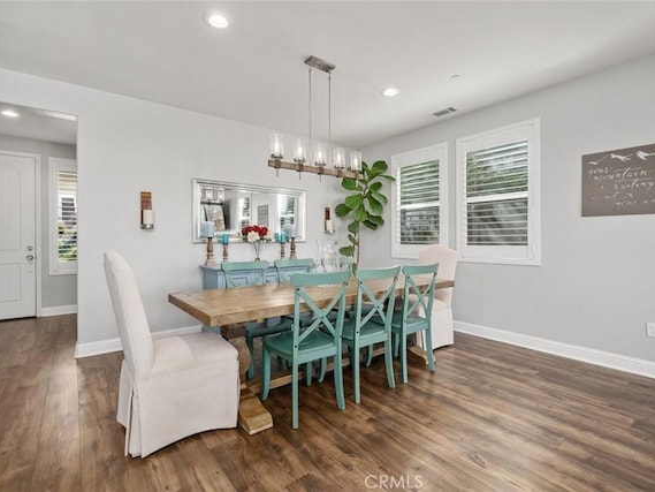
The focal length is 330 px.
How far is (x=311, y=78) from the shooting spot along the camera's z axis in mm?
3275

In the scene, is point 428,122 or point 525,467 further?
point 428,122

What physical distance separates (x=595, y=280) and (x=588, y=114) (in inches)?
63.8

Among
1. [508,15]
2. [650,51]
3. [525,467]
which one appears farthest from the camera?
[650,51]

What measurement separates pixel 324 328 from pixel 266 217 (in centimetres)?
240

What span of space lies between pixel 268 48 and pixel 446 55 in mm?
1519

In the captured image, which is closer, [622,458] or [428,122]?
[622,458]

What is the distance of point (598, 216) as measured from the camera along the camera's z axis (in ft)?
10.4

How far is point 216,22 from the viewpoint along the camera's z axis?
2.40 metres

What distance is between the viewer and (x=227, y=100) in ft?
12.4

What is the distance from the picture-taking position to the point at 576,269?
3.34 m

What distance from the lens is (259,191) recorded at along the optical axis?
15.4 ft

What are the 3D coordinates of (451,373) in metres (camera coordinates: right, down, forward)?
(1.12, 1.15, 2.98)

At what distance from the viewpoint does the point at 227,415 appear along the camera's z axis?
6.94 feet

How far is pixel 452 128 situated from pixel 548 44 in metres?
1.70

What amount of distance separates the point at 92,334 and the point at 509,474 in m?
3.88

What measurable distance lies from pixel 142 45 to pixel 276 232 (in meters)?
2.71

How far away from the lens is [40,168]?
5.04 metres

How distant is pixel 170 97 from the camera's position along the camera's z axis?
3688mm

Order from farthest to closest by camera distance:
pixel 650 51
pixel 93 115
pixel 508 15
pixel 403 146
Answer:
pixel 403 146
pixel 93 115
pixel 650 51
pixel 508 15

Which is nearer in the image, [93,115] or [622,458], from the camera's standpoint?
[622,458]

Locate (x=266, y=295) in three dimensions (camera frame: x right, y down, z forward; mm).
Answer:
(-476, 385, 2577)

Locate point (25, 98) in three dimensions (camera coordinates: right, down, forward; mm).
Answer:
(-2879, -1408, 3153)
